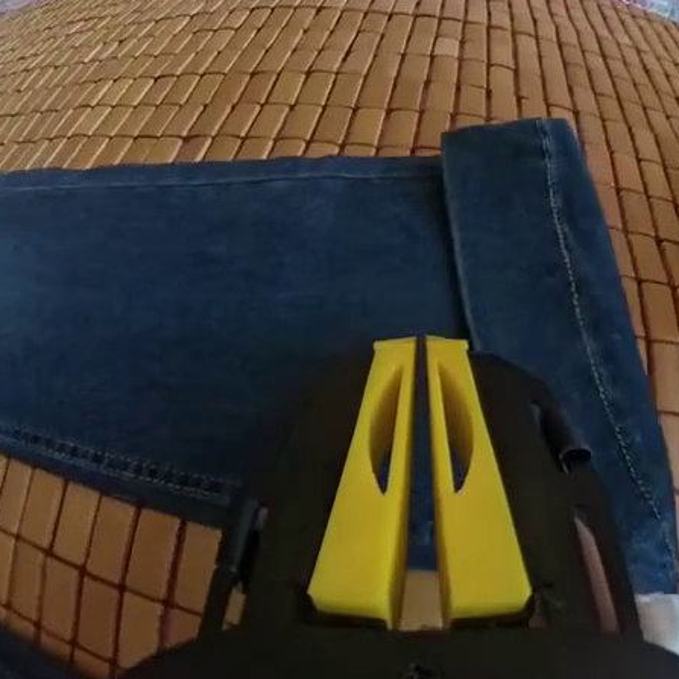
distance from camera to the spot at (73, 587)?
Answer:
Looks like 6.9 in.
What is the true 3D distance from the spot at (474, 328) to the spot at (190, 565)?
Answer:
Somewhere around 6.8 in.
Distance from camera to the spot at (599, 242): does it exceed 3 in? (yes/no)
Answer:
Yes
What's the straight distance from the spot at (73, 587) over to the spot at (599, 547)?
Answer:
Somewhere around 9.1 in.
